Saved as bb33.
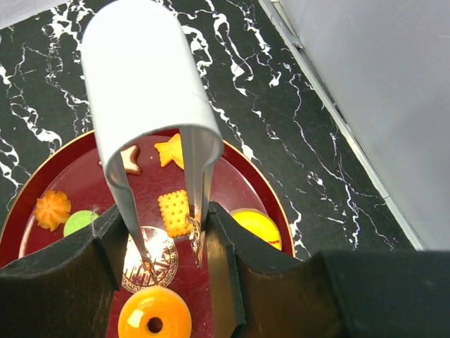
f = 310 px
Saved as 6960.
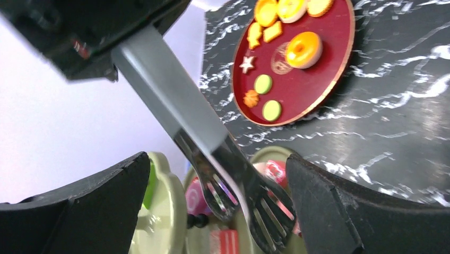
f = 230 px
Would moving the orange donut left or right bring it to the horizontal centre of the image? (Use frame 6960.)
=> left
